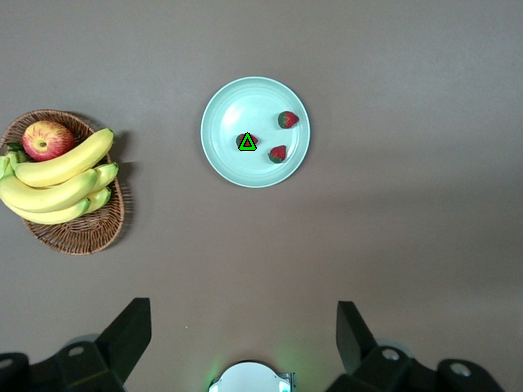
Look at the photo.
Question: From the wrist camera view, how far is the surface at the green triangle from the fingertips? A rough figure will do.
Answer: Approximately 44 centimeters.

